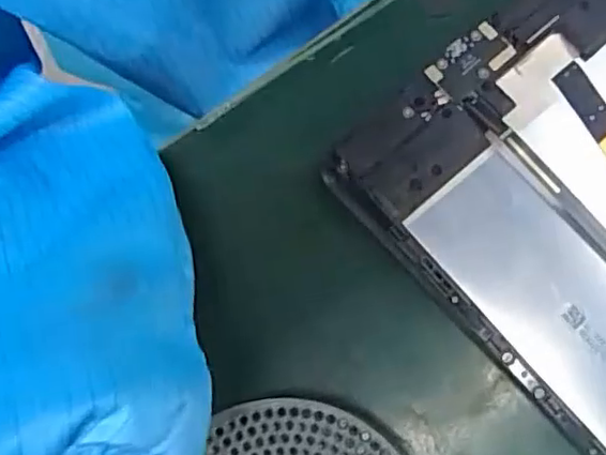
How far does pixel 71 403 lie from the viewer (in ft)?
0.574

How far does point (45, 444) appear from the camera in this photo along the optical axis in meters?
0.170

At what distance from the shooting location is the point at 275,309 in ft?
0.940

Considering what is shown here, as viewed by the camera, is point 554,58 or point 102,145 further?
point 102,145

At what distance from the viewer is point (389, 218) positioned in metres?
0.266

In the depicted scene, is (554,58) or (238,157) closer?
(554,58)

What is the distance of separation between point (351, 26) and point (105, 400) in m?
0.198

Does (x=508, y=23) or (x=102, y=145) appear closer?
(x=508, y=23)

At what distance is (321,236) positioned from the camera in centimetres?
29.3

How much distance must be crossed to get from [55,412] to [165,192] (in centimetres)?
12.0

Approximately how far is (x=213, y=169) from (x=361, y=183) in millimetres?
73

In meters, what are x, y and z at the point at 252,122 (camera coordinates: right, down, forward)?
(-0.021, -0.049, 0.310)

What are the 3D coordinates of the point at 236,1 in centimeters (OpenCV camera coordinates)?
(-3.3, -11.9, 35.4)

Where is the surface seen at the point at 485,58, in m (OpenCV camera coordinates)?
(0.079, -0.073, 0.270)

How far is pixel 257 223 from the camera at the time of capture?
0.300 m

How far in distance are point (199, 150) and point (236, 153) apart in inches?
0.62

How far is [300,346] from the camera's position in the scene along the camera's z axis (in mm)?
279

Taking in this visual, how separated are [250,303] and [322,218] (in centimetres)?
4.8

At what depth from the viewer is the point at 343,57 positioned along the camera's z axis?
0.982 ft

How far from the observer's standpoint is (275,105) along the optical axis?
0.309m

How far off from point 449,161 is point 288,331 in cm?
9.8
